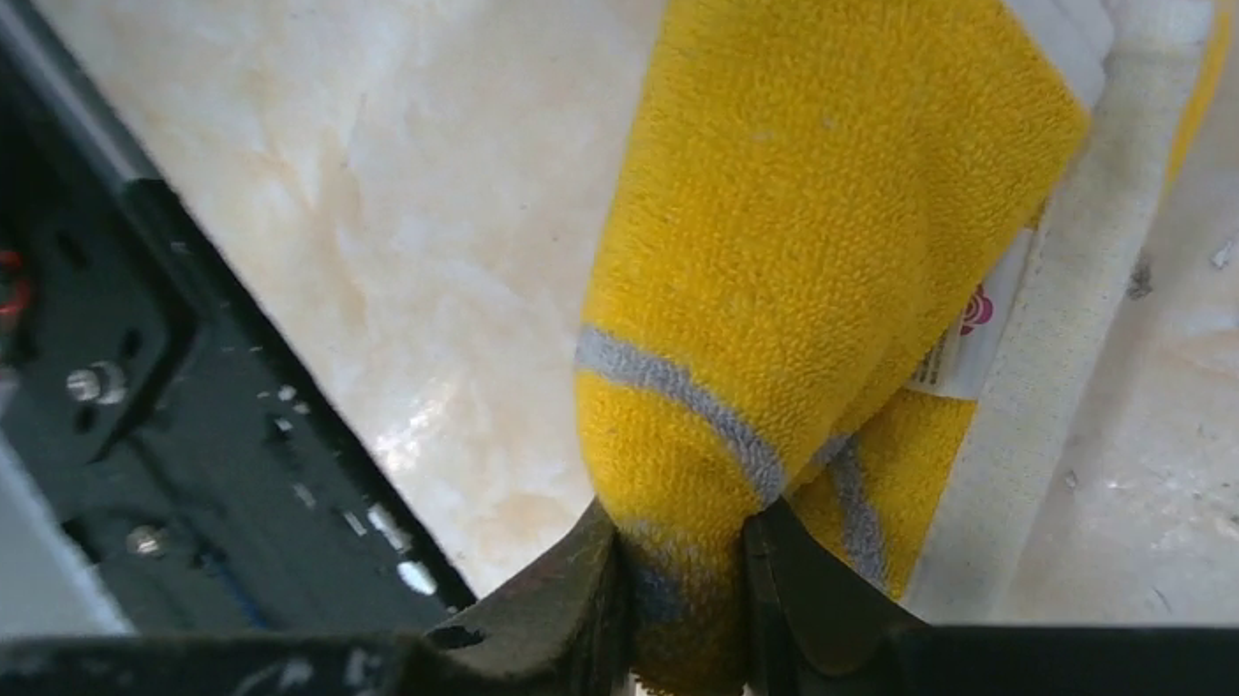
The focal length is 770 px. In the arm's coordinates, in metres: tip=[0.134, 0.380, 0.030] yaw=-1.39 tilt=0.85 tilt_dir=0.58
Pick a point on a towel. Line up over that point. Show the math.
Towel: at (873, 88)
Going straight down, the gripper lands at: (736, 470)
Error right in the image ≈ 0.037 m
Error up in the image ≈ 0.064 m
Image right, in the arm's axes = (cos(yaw), sin(yaw)) = (cos(-1.39), sin(-1.39)) = (0.180, -0.984)
Image up, in the arm's axes = (-sin(yaw), cos(yaw)) = (0.984, 0.180)
Move = error right × image right + error up × image up = 0.037 × (0.180, -0.984) + 0.064 × (0.984, 0.180) = (0.070, -0.025) m
Goal = tip + move = (0.134, 0.380) + (0.070, -0.025) = (0.204, 0.355) m
Distance to move = √(0.070² + (-0.025)²) = 0.074 m
Already lined up (within 0.02 m)? 0.074 ≥ 0.02, so no
